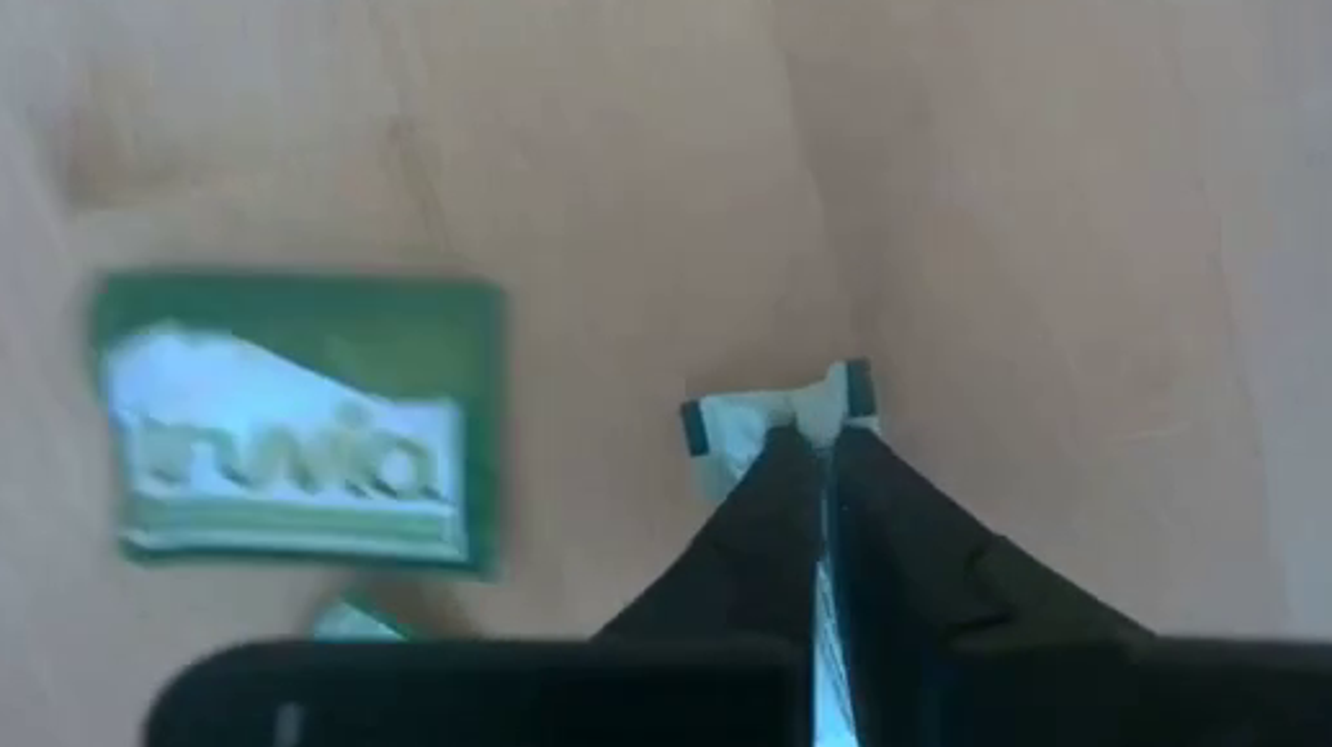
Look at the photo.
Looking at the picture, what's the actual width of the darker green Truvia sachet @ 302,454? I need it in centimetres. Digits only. 5.3
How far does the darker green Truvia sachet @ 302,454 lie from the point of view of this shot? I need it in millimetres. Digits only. 111
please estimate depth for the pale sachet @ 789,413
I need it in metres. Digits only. 0.111
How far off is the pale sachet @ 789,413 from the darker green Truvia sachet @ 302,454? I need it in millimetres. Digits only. 65
